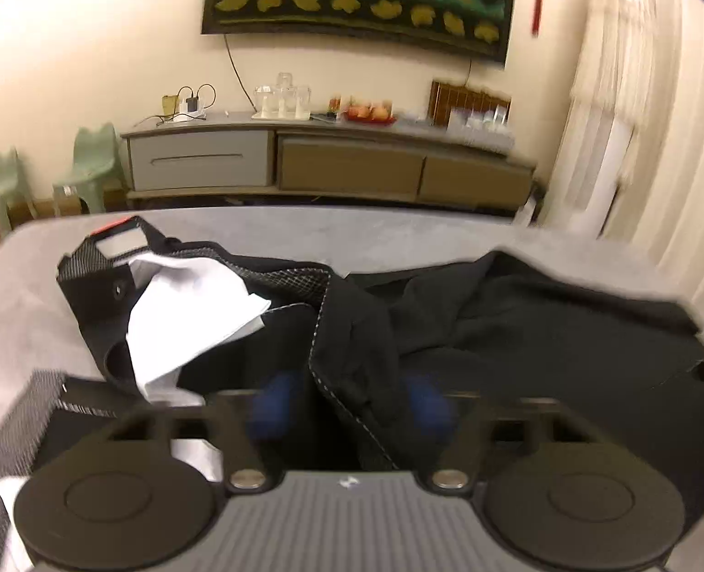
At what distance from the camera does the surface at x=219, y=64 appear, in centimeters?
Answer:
about 127.9 cm
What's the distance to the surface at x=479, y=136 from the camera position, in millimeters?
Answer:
about 1262 mm
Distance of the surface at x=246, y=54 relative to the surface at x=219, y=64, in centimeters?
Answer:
about 13.8 cm
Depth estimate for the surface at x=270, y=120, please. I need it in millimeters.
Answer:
about 1223 mm
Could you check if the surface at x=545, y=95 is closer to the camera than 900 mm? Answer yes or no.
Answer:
no
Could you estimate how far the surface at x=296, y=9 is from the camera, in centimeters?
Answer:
about 111.1 cm
